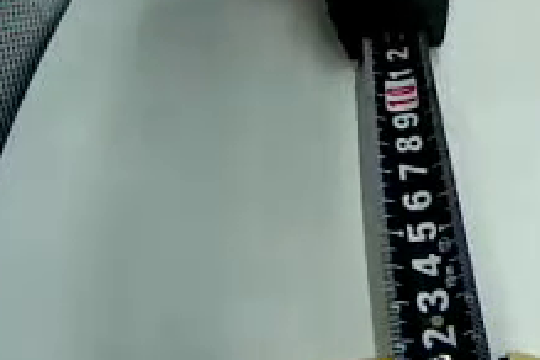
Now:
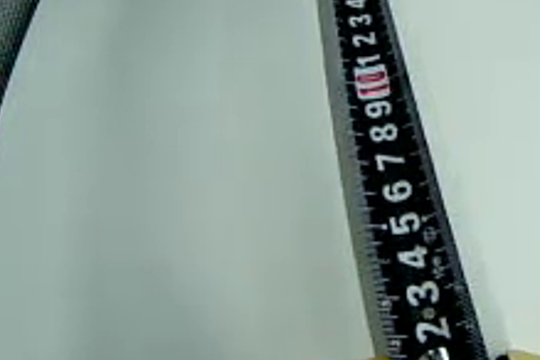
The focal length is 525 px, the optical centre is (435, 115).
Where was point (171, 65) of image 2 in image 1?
[159, 306]
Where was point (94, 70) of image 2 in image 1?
[67, 274]
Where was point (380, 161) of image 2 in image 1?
moved
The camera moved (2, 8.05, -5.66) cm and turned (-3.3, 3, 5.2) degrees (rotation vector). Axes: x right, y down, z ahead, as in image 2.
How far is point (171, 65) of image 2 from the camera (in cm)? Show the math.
Match in image 1: (159, 306)
Lens distortion: too large to triangulate
Estimated depth ≈ 19.6 cm
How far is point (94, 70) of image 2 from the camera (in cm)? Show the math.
Match in image 1: (67, 274)
Lens distortion: too large to triangulate
Estimated depth ≈ 19.9 cm
